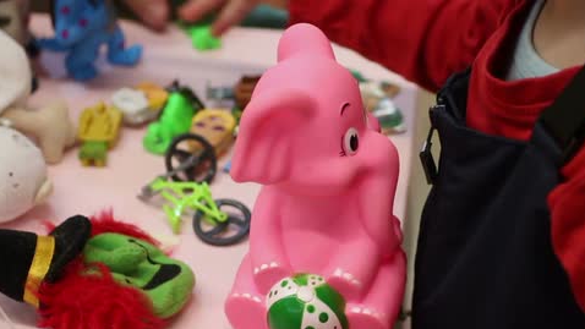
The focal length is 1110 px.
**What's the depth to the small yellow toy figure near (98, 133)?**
About 77.5 cm.

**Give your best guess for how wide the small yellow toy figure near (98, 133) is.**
About 2.7 cm.

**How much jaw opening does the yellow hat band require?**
About 1.0 cm.

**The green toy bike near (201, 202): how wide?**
About 4.8 cm.

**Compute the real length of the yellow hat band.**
About 3.8 cm.

